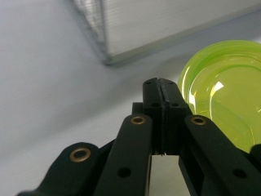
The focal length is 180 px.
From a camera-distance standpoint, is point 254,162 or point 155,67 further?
point 155,67

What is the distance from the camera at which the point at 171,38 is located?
0.188 meters

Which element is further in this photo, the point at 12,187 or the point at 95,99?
the point at 95,99

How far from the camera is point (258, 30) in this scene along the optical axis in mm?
221

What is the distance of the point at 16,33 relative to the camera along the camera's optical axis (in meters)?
0.191

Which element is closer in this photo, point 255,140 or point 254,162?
point 254,162

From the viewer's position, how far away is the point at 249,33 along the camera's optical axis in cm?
21.7

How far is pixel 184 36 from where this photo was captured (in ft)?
0.640

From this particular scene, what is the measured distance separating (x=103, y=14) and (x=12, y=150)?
0.153m

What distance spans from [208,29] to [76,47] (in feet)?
0.520

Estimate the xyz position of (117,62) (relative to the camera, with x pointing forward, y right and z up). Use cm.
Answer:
(18.0, -1.2, 3.6)

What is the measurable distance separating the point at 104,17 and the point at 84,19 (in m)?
0.026

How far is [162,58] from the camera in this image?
18.7 centimetres

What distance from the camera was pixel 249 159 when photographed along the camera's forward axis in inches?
2.31

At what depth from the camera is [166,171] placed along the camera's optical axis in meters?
0.135

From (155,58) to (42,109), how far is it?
0.117 meters

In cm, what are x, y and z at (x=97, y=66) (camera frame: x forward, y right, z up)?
(17.7, -3.2, 3.1)
